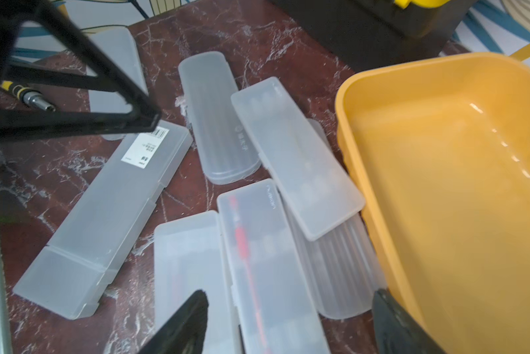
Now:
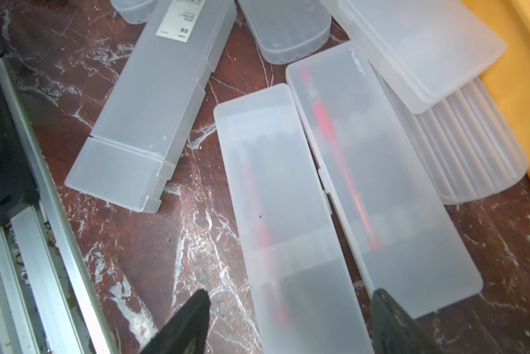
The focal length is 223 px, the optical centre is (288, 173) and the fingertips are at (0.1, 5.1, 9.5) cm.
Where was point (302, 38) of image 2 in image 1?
[239, 168]
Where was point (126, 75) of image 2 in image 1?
[92, 189]
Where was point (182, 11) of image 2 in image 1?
[145, 142]
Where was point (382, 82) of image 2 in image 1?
[288, 214]
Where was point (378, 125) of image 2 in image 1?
[283, 247]
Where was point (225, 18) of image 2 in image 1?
[179, 149]
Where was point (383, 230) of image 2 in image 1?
[276, 342]
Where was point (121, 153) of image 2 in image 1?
[70, 263]
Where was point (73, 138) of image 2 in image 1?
[33, 238]
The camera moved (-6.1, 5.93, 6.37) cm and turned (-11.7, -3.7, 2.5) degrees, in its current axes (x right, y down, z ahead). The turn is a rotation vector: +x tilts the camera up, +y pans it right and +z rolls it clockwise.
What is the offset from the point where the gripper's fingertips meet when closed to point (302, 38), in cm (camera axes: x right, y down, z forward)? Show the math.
In image 1: (239, 168)
Lens distortion: small, but non-square pixels can throw off triangulation
Depth ≈ 21.0 cm
Right of the camera ≈ 1.4 cm
Down from the camera ≈ -11.8 cm
From the fingertips = (right, down, depth) − fingertips = (1.4, -11.8, 21.0) − (0.1, 5.1, 9.5) = (1.3, -16.9, 11.5) cm
Would closing now pinch that exact spot? no
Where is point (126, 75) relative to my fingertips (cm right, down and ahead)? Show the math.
In image 1: (92, 189)
Lens distortion: small, but non-square pixels can throw off triangulation
Depth ≈ 20.2 cm
Right of the camera ≈ -14.7 cm
Down from the camera ≈ -8.3 cm
From the fingertips = (right, down, depth) − fingertips = (-14.7, -8.3, 20.2) − (0.1, 5.1, 9.5) = (-14.8, -13.4, 10.7) cm
Would closing now pinch that exact spot? no
